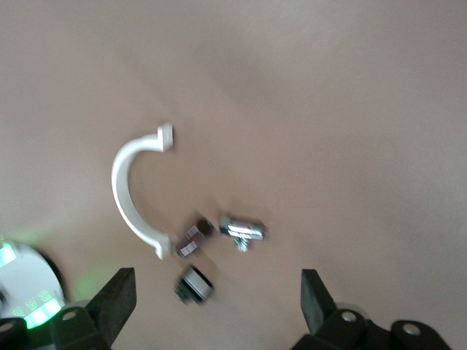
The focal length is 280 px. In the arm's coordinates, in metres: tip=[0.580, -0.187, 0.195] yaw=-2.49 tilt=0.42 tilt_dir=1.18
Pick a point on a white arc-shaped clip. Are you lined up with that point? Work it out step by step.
White arc-shaped clip: pixel (161, 141)
Going straight down, the gripper lands at: (286, 182)
Offset right in the image ≈ -0.159 m
Offset up in the image ≈ 0.047 m
Image right, in the arm's axes = (cos(yaw), sin(yaw)) = (cos(-2.49), sin(-2.49)) = (-0.795, -0.606)
Image up, in the arm's axes = (-sin(yaw), cos(yaw)) = (0.606, -0.795)
Move = offset right * image right + offset up * image up = -0.159 * (-0.795, -0.606) + 0.047 * (0.606, -0.795) = (0.155, 0.059) m
Goal = tip + move = (0.580, -0.187) + (0.155, 0.059) = (0.735, -0.128) m
Distance to move = sqrt(0.155^2 + 0.059^2) = 0.166 m
Lined up (within 0.02 m)? 0.166 >= 0.02, so no
